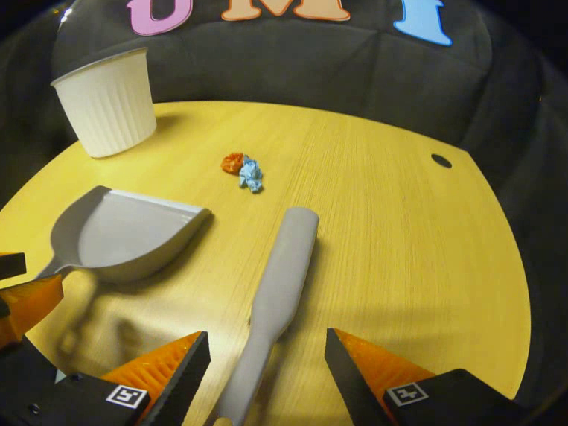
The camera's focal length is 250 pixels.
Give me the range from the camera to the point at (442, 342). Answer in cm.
17.1 cm from the camera.
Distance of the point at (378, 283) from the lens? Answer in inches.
The camera is 8.6 in from the point at (378, 283).
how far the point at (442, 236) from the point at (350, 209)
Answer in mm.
134 mm
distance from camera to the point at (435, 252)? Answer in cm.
25.3 cm or so.
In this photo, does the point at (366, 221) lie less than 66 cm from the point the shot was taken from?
Yes
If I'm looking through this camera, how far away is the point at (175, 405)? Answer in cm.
Maybe 6.1 cm.
